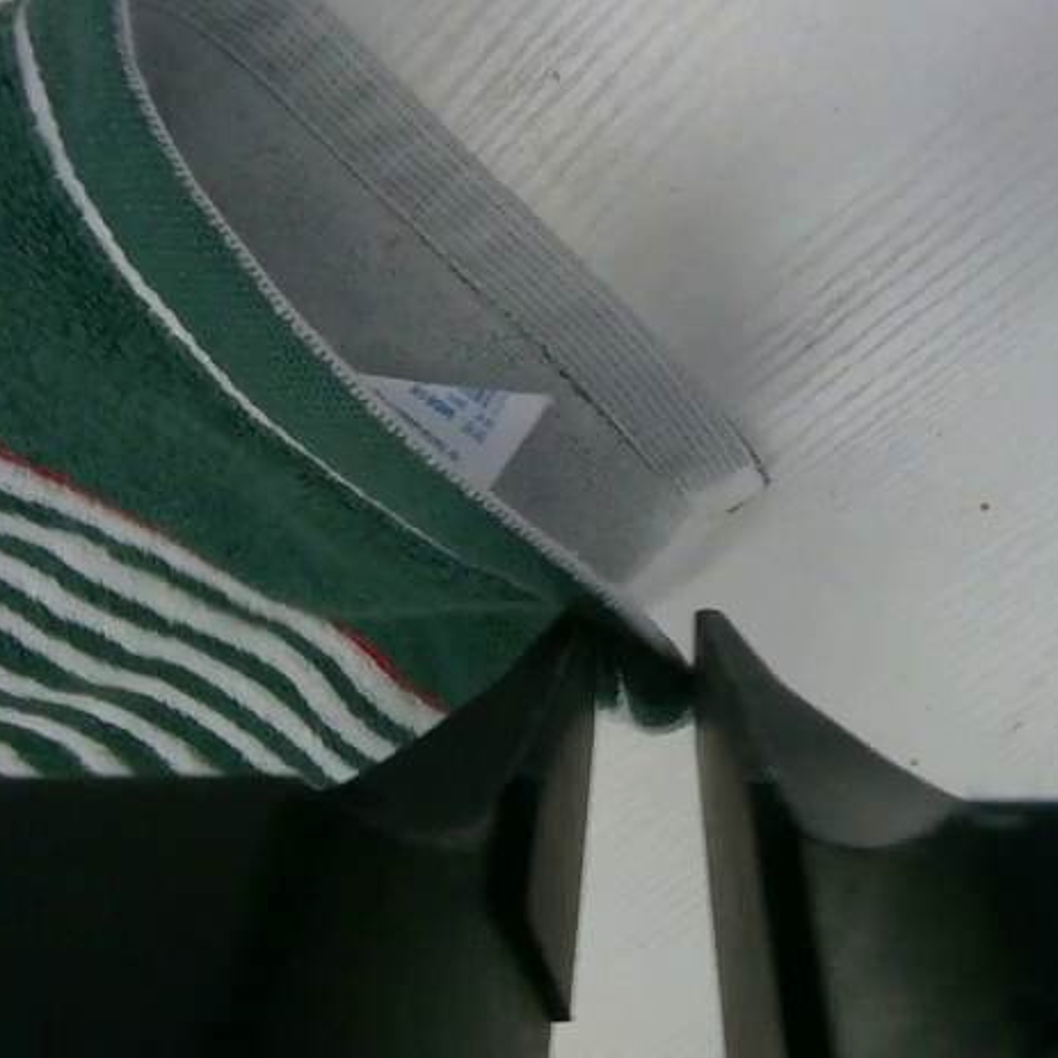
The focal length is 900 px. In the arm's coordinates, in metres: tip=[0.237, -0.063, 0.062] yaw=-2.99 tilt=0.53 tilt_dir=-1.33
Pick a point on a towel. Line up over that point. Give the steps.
Towel: at (279, 428)
Spot straight below the gripper: (643, 632)
Offset right in the image ≈ -0.066 m
Offset up in the image ≈ 0.029 m
Image right, in the arm's axes = (cos(yaw), sin(yaw)) = (cos(-2.99), sin(-2.99)) = (-0.989, -0.151)
Image up, in the arm's axes = (-sin(yaw), cos(yaw)) = (0.151, -0.989)
Move = offset right * image right + offset up * image up = -0.066 * (-0.989, -0.151) + 0.029 * (0.151, -0.989) = (0.070, -0.019) m
Goal = tip + move = (0.237, -0.063) + (0.070, -0.019) = (0.307, -0.082) m
Distance to move = sqrt(0.070^2 + (-0.019)^2) = 0.073 m
Lined up before moving (within 0.02 m)? 0.073 >= 0.02, so no
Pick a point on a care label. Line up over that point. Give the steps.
Care label: at (467, 428)
Spot straight below the gripper: (643, 632)
Offset right in the image ≈ -0.040 m
Offset up in the image ≈ 0.021 m
Image right, in the arm's axes = (cos(yaw), sin(yaw)) = (cos(-2.99), sin(-2.99)) = (-0.989, -0.151)
Image up, in the arm's axes = (-sin(yaw), cos(yaw)) = (0.151, -0.989)
Move = offset right * image right + offset up * image up = -0.040 * (-0.989, -0.151) + 0.021 * (0.151, -0.989) = (0.043, -0.015) m
Goal = tip + move = (0.237, -0.063) + (0.043, -0.015) = (0.280, -0.078) m
Distance to move = sqrt(0.043^2 + (-0.015)^2) = 0.046 m
Lined up before moving (within 0.02 m)? 0.046 >= 0.02, so no
